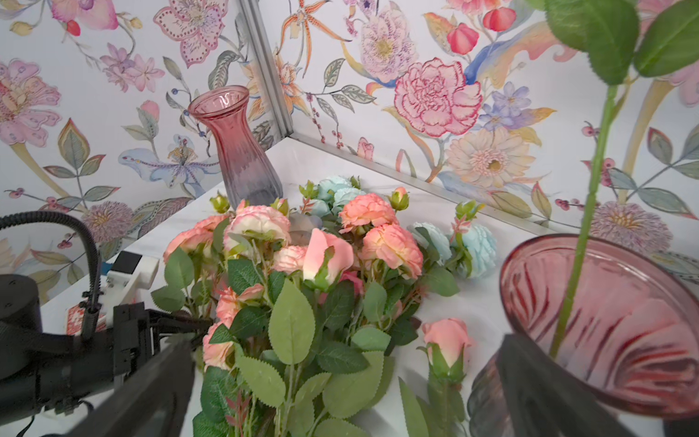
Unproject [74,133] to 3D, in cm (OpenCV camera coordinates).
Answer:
(-48.7, -14.1, 52.6)

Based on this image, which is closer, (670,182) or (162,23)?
(670,182)

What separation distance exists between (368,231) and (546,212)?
0.961 ft

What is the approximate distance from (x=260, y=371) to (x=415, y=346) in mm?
190

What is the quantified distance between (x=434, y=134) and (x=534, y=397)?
502 millimetres

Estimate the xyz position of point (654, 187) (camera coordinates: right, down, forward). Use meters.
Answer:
(0.368, -0.037, 0.379)

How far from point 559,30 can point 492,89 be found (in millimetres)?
252

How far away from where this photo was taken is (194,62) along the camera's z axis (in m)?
0.623

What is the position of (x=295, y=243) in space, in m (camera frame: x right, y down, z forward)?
(-0.072, 0.028, 0.419)

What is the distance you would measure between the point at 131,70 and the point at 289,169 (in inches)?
13.72

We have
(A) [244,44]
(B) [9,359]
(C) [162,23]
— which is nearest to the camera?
(B) [9,359]

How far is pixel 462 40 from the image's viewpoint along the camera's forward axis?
414 millimetres

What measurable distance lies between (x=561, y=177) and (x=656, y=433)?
27.3 cm

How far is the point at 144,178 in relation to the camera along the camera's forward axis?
25.29 inches

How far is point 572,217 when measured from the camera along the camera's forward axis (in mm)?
468

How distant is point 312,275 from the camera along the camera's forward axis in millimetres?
322

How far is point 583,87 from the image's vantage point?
0.361m

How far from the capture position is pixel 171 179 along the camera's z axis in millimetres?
684

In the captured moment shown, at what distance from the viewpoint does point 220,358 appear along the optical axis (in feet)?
1.070

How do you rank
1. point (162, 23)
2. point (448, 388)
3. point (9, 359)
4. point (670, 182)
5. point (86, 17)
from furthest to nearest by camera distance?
point (162, 23)
point (86, 17)
point (670, 182)
point (448, 388)
point (9, 359)

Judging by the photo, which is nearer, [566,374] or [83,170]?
[566,374]

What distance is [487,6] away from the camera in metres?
0.371

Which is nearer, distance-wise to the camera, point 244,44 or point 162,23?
point 162,23
